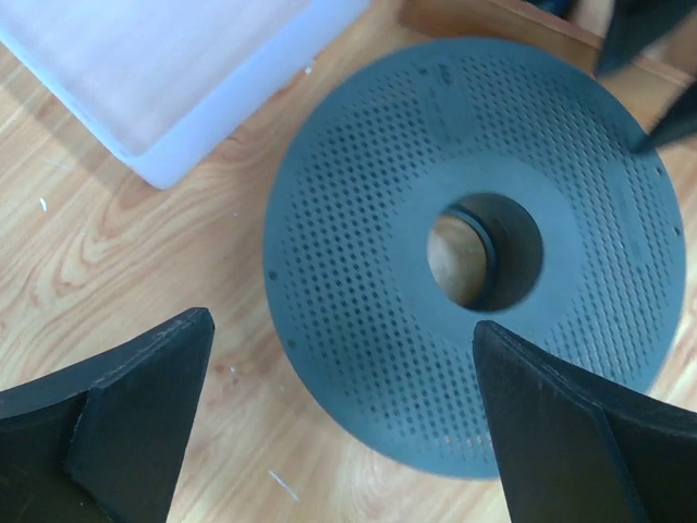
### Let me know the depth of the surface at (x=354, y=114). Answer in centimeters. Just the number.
21

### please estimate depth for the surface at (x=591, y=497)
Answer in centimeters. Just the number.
8

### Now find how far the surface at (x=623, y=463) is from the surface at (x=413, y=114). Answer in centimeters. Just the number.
17

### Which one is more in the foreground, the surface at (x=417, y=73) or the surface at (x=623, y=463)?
surface at (x=623, y=463)

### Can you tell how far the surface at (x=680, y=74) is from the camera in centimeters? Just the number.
25

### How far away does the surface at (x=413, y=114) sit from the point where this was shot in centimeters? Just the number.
21

